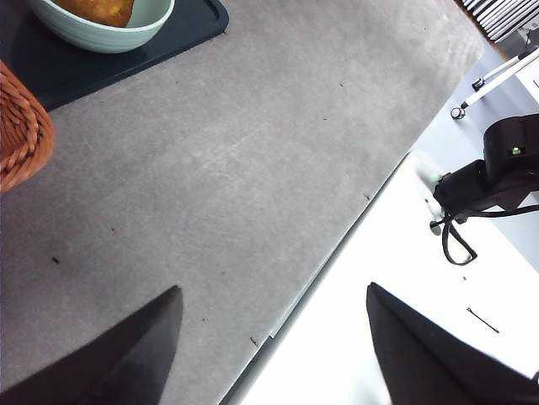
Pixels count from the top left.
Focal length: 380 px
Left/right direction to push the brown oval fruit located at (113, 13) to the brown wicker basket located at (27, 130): left.
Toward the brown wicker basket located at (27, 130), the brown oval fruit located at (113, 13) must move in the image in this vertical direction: down.
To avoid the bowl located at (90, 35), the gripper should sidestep right.
